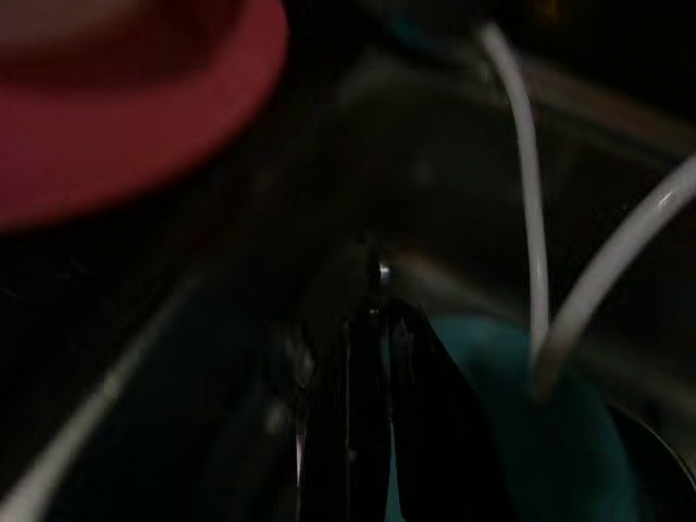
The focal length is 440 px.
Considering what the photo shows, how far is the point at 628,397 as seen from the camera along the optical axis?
336mm

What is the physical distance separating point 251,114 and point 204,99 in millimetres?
19

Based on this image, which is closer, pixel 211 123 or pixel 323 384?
pixel 323 384

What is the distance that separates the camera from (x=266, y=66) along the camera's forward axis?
0.19 metres

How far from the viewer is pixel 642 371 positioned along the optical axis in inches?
13.47

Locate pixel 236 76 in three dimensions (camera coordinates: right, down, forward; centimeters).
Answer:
(-4.7, -7.3, 18.2)

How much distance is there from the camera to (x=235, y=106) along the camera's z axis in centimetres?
17.4

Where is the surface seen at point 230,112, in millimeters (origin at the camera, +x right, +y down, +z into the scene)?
(-46, -55, 172)

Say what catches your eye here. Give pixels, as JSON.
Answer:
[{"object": "thin fork", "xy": [375, 273]}]

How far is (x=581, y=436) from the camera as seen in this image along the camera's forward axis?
0.908 ft

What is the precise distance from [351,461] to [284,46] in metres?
0.18

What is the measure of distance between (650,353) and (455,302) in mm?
156

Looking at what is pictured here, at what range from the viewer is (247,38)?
19.3cm

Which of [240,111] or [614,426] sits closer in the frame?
[240,111]

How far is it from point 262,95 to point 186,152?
0.146ft

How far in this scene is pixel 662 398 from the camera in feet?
1.11

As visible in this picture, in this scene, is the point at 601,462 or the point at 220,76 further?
the point at 601,462

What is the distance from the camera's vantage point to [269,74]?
0.605 feet
